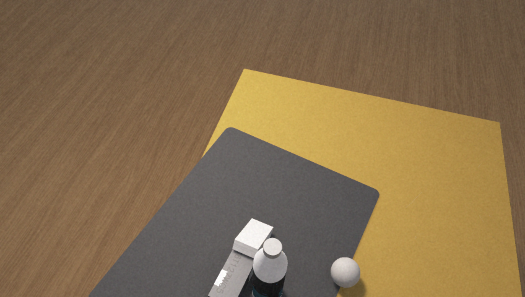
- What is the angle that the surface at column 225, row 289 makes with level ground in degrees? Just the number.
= 0
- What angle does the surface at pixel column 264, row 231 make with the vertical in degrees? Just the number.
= 61
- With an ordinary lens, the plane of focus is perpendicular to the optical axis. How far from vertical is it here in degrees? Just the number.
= 50
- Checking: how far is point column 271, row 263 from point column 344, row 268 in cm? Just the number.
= 18.2
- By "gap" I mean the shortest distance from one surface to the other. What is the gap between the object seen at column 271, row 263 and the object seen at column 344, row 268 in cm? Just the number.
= 9.6
